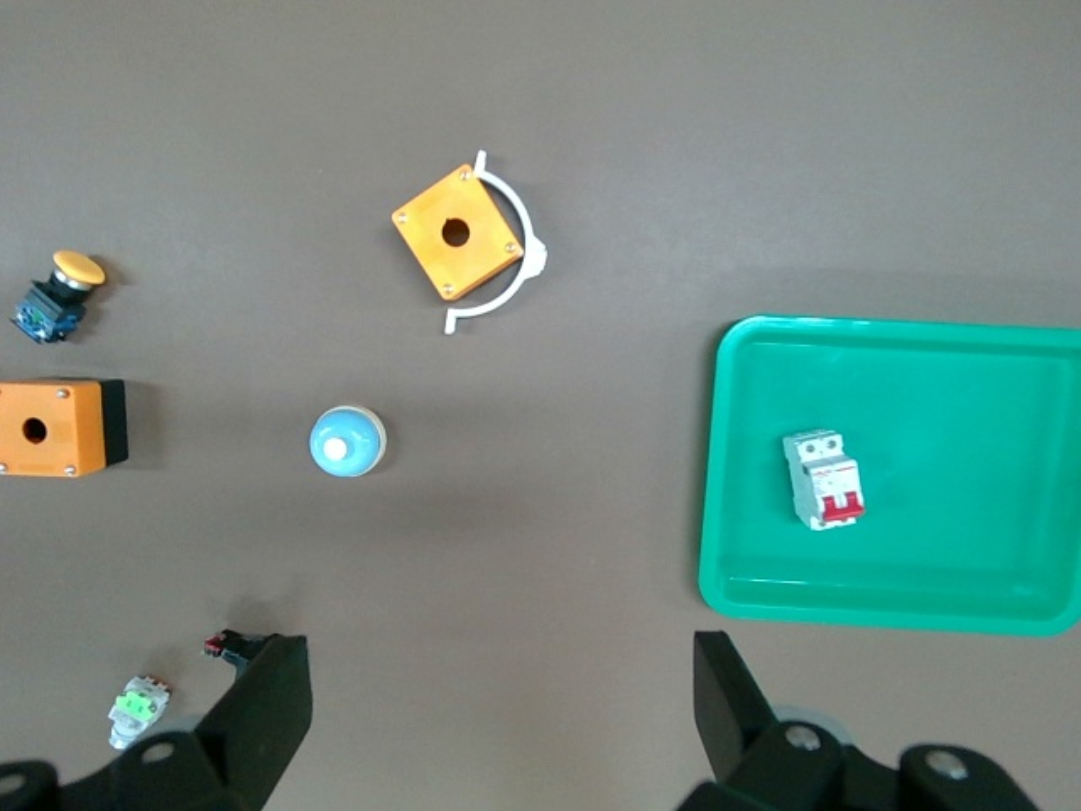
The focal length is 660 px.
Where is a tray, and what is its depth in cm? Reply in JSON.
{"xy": [955, 414], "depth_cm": 56.0}
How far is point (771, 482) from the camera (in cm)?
57.6
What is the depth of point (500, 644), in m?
0.613
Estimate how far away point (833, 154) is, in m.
0.534
